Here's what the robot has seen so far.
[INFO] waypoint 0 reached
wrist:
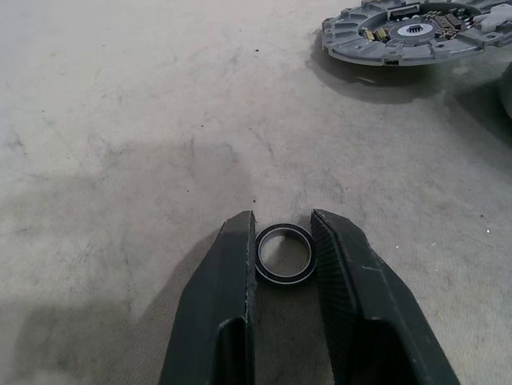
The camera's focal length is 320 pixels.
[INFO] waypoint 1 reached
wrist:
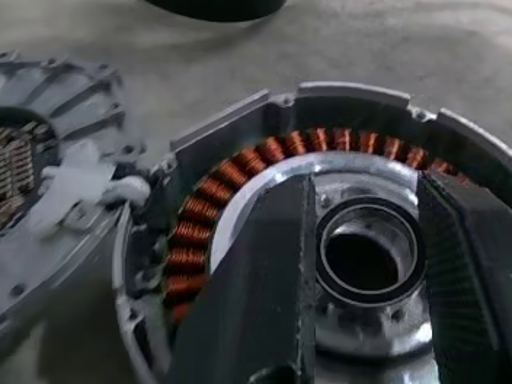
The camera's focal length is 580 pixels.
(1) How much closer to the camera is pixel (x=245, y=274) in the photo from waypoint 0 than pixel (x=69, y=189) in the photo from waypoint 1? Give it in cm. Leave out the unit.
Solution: 5.2
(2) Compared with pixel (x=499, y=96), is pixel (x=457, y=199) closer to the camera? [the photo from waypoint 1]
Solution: yep
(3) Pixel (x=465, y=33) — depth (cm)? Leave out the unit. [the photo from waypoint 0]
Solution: 13.3
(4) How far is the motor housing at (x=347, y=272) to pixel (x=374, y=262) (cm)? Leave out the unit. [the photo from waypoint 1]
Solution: 0.6
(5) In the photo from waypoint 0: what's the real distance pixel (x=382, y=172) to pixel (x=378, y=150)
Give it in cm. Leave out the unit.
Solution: 1.2
